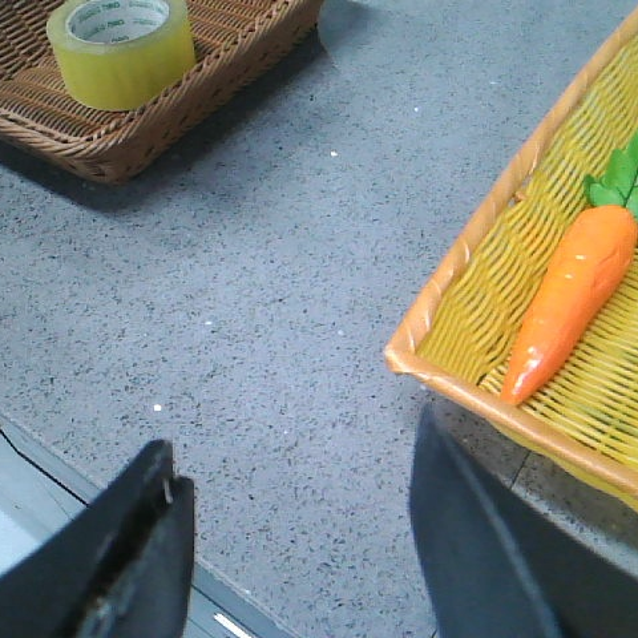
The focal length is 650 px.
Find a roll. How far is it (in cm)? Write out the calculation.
Position in the image: (121, 49)
Edge pixels: (55, 55), (194, 55)
Apparent size = 194 - 55 = 139 px
Real size ~ 10.5 cm
Distance from the camera = focal length * real size / apparent size = 650 * 10.5 / 139 = 49.1 cm
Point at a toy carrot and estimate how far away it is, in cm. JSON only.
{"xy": [590, 259], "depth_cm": 35.4}
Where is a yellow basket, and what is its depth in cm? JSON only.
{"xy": [624, 418], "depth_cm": 33.1}
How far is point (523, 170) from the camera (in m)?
0.376
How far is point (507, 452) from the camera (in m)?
0.330
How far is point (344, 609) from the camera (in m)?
0.290
